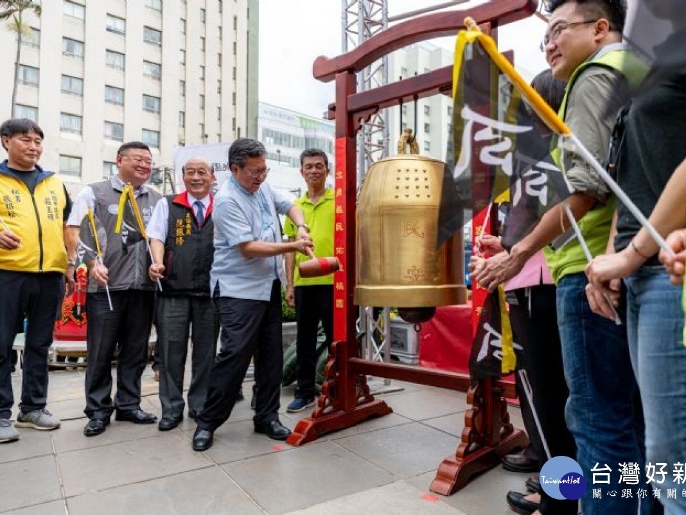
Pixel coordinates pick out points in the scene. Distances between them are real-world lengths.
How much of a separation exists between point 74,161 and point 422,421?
25639mm

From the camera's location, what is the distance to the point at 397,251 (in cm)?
251

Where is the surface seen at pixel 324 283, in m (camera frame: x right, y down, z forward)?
(-0.14, 0.20, 4.02)

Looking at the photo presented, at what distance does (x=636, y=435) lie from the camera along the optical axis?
1597mm

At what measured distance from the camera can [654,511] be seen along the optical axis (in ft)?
5.48

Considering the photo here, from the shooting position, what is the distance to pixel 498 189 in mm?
1550

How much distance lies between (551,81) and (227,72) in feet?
109

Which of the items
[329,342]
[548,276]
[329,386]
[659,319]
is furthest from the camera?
[329,342]

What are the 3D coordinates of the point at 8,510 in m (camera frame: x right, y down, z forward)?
(-1.47, 1.11, 2.28)

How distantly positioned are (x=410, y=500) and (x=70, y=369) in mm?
5152

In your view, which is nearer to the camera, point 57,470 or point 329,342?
point 57,470

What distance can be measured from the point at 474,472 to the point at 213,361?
6.23ft

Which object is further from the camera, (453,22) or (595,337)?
(453,22)

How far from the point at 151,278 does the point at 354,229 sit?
147cm

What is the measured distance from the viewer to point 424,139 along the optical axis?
127 ft

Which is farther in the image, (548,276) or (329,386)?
(329,386)

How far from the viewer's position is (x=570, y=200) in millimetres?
1438

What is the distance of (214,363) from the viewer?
10.3ft

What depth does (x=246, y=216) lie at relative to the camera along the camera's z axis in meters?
3.13

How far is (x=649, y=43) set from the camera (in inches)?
37.9

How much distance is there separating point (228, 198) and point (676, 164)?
2.42 m

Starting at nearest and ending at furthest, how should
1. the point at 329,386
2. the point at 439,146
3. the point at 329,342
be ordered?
the point at 329,386, the point at 329,342, the point at 439,146

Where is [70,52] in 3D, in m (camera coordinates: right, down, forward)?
(-13.41, -10.11, 25.52)
